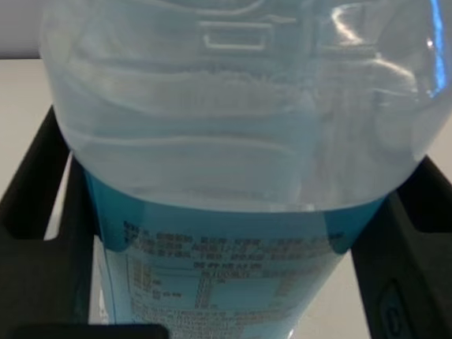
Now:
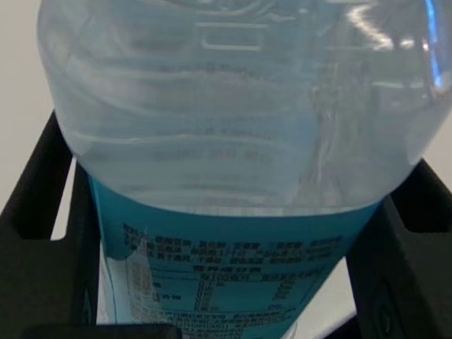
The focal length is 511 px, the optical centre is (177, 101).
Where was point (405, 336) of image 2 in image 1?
on the gripper
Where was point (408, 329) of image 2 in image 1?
on the gripper
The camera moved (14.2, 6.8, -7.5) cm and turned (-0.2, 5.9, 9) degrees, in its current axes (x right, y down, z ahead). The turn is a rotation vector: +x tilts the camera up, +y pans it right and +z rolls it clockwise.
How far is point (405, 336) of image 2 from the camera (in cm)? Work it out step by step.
Same point in image 1: it moves with the camera, so can't triangulate
Depth by eye ≈ 7.9 cm
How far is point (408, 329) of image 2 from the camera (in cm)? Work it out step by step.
Same point in image 1: it moves with the camera, so can't triangulate
Depth by eye ≈ 7.8 cm
